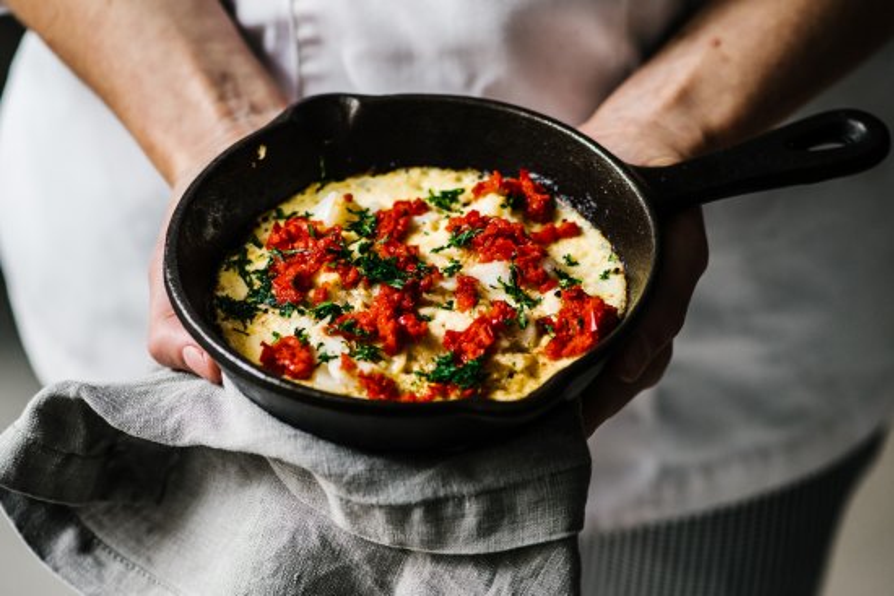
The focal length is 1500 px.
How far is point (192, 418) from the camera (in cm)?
53.4
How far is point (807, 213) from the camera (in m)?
0.70
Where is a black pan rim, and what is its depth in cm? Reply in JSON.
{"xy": [374, 405], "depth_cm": 46.5}
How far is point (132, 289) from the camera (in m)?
0.74
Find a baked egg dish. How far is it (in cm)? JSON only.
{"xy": [421, 288], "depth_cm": 54.7}
